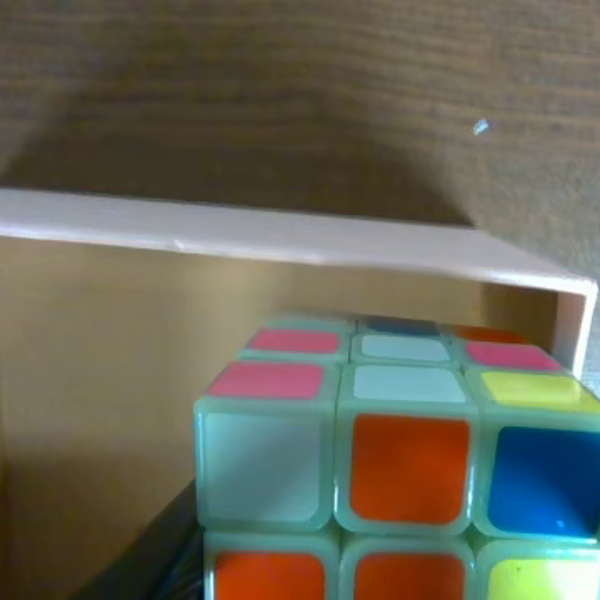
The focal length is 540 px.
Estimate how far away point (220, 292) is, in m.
0.21
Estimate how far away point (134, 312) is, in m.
0.21
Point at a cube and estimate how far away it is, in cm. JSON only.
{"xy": [267, 402], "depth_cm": 7.5}
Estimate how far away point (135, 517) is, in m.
0.23
